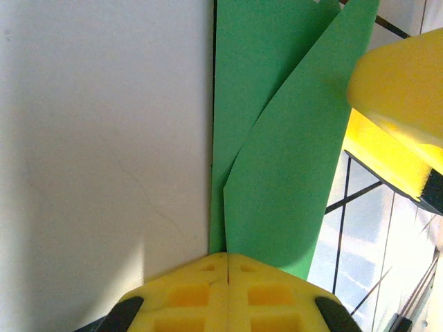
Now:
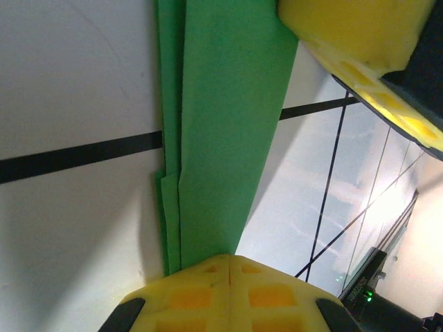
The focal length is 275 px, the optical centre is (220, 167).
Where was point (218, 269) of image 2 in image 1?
on the gripper
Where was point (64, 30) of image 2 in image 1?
[159, 225]
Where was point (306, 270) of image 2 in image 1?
out of view
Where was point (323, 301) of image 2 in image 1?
on the gripper
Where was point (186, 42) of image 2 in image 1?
[226, 209]
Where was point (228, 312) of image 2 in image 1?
on the gripper
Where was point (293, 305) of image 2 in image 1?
on the gripper
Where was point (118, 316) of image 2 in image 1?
on the gripper
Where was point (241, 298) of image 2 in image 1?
on the gripper
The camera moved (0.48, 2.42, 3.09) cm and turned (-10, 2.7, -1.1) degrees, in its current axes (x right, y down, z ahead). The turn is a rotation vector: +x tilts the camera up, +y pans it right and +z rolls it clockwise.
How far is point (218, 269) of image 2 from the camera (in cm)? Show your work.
Same point in image 1: it moves with the camera, so can't triangulate
Depth ≈ 7.8 cm
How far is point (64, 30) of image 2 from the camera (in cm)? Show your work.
Same point in image 1: (159, 225)
Lens distortion: small
Corrected for the turn = (159, 225) rotated by (10, -2.7, 1.1) degrees = (146, 175)
Parallax in y = 175 - 30 = 145 px
Pixels from centre = 175 - 167 = 8 px
Depth = (focal length · move down - pixels from centre · move ahead) / parallax = (275 · 2.42 - 8 · 3.09) / 145 = (665.5 - 24.72) / 145 = 640.78 / 145 = 4.4 cm
